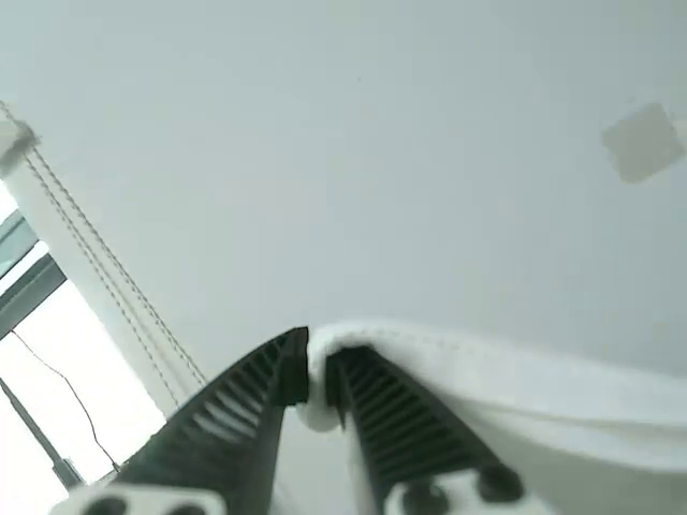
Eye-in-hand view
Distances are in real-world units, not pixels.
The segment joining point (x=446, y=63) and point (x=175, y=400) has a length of 20 inches.
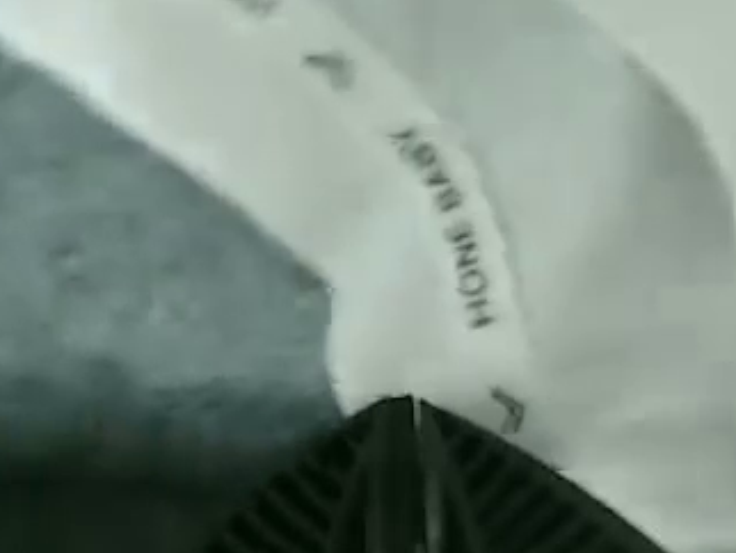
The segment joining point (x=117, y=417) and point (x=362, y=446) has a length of 2 inches.
